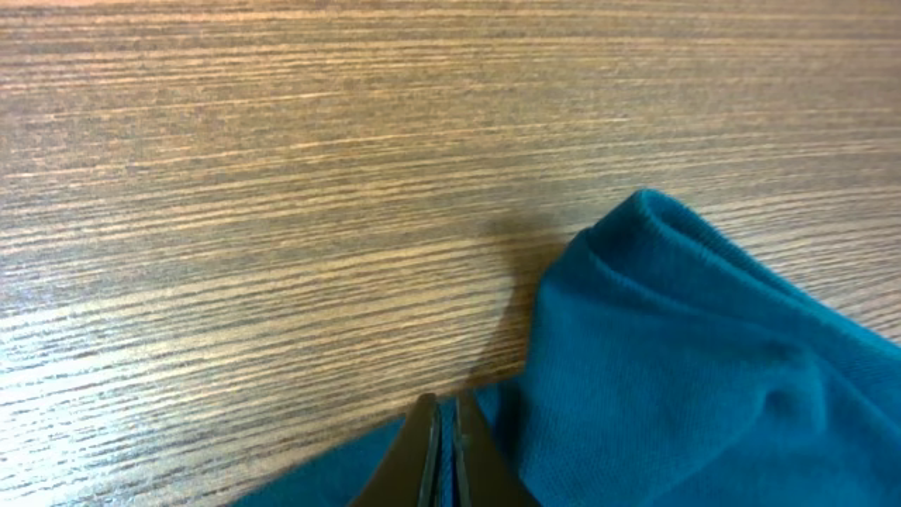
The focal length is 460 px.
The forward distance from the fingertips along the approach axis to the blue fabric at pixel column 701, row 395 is 0.9 inches.
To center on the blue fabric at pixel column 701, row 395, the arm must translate right.
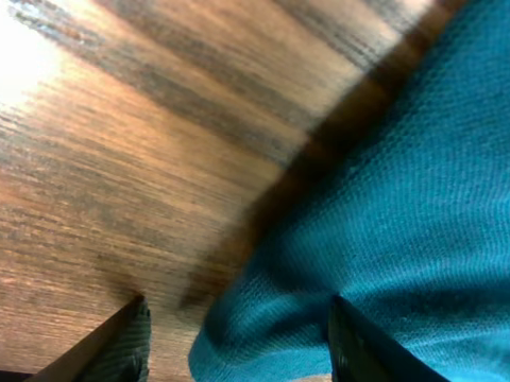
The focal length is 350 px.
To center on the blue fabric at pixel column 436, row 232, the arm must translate right.
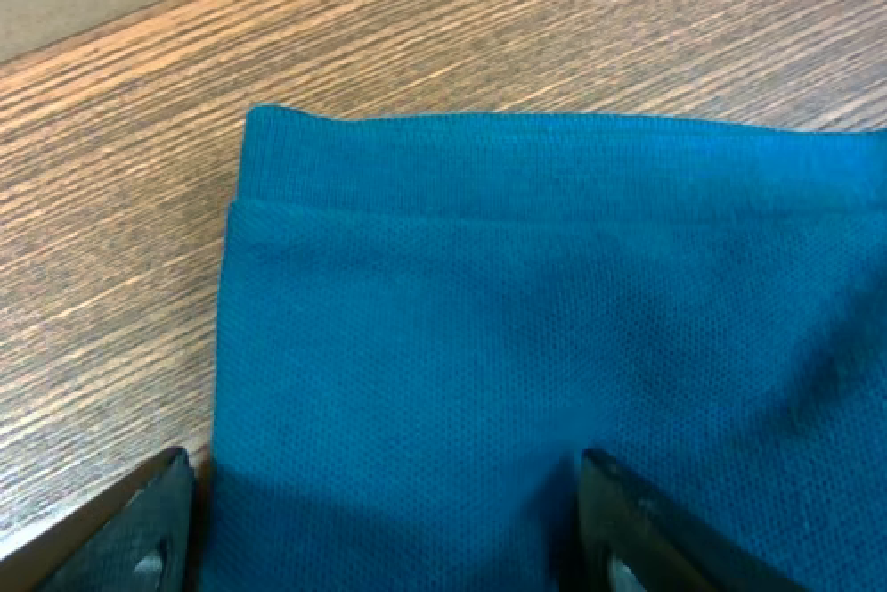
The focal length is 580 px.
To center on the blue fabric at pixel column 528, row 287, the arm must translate right.
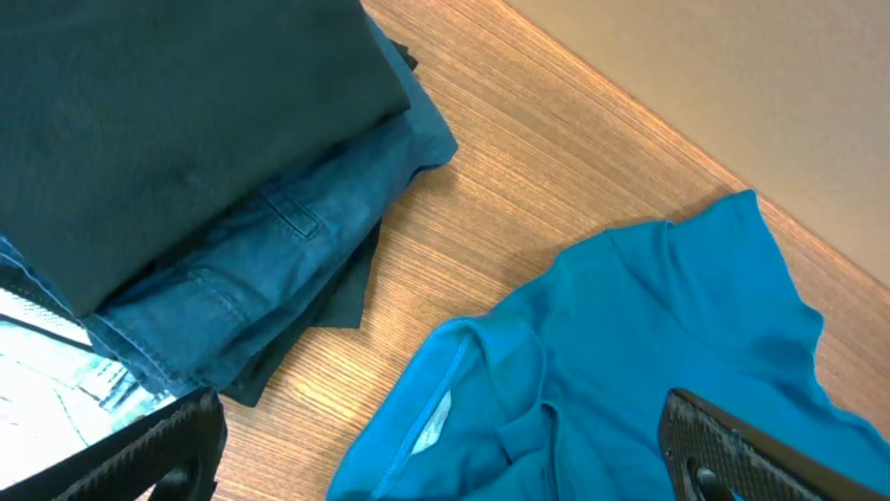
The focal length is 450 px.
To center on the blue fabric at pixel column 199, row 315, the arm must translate left.
